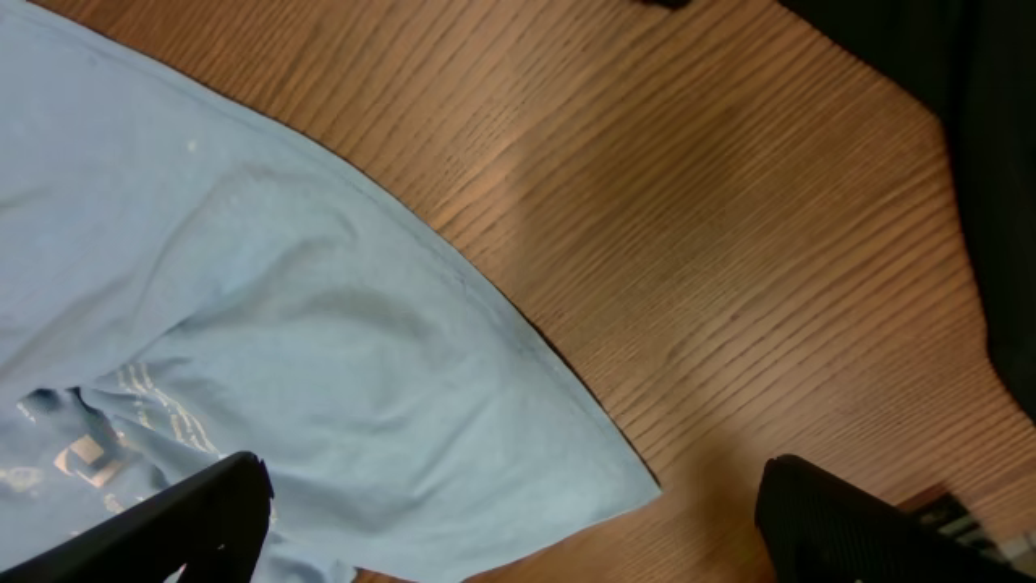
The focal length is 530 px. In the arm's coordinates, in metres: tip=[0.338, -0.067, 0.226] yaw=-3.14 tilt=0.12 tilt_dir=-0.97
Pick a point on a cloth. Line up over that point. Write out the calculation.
Cloth: at (261, 316)
Going straight down, the gripper lands at: (541, 221)
Offset right in the picture ≈ -0.188 m
Offset up in the picture ≈ -0.070 m
Picture right, in the arm's axes = (cos(yaw), sin(yaw)) = (cos(-3.14), sin(-3.14)) = (-1.000, -0.002)
Picture up, in the arm's axes = (-sin(yaw), cos(yaw)) = (0.002, -1.000)
Move = offset right × picture right + offset up × picture up = -0.188 × (-1.000, -0.002) + (-0.070) × (0.002, -1.000) = (0.188, 0.070) m
New position = tip + move = (0.338, -0.067) + (0.188, 0.070) = (0.526, 0.003) m
Length of the move = √(0.188² + 0.070²) = 0.201 m
Lined up before moving (within 0.02 m)? 0.201 ≥ 0.02, so no
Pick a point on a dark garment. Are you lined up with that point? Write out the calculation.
Dark garment: at (951, 47)
Going straight down, the gripper lands at: (541, 221)
Offset right in the picture ≈ 0.196 m
Offset up in the picture ≈ 0.094 m
Picture right, in the arm's axes = (cos(yaw), sin(yaw)) = (cos(-3.14), sin(-3.14)) = (-1.000, -0.002)
Picture up, in the arm's axes = (-sin(yaw), cos(yaw)) = (0.002, -1.000)
Move = offset right × picture right + offset up × picture up = 0.196 × (-1.000, -0.002) + 0.094 × (0.002, -1.000) = (-0.196, -0.094) m
New position = tip + move = (0.338, -0.067) + (-0.196, -0.094) = (0.142, -0.161) m
Length of the move = √((-0.196)² + (-0.094)²) = 0.217 m
Lined up (within 0.02 m)? 0.217 ≥ 0.02, so no
